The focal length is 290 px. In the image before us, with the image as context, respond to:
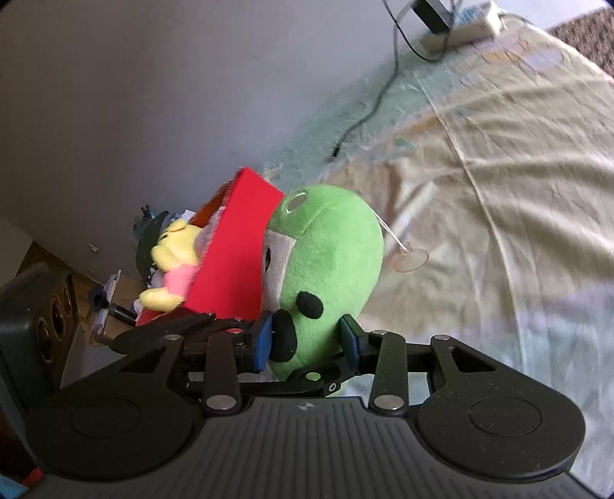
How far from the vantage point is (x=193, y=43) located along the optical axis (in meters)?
0.524

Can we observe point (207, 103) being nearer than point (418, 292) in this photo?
No

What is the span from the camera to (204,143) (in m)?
0.792

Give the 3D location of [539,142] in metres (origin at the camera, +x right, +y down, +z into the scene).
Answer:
(0.200, -0.092, 0.174)

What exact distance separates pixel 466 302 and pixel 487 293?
0.054 feet

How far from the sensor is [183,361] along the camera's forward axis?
0.260 feet

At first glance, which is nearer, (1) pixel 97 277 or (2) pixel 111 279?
(2) pixel 111 279

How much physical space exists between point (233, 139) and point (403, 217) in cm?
65.7

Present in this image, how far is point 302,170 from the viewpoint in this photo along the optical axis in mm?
537

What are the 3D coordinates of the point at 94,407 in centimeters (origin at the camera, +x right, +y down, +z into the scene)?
(-4.7, 3.5, 4.3)

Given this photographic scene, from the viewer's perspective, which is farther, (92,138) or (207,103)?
(92,138)

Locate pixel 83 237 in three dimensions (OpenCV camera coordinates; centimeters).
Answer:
(-148.5, -7.9, 147.1)

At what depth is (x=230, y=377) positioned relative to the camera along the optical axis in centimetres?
6.6

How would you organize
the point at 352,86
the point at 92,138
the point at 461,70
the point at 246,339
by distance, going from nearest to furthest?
the point at 246,339 < the point at 461,70 < the point at 352,86 < the point at 92,138

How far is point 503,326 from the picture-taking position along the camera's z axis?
0.484 feet

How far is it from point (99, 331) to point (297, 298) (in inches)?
57.16

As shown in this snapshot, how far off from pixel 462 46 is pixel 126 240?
1.655m

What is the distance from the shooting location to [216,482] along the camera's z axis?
0.109 ft

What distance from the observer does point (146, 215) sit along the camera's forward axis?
1.088 metres

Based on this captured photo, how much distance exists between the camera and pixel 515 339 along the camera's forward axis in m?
0.137

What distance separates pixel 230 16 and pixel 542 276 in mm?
709

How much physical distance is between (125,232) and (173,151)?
74.6 centimetres

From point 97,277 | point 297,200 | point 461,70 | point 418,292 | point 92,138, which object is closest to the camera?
point 297,200
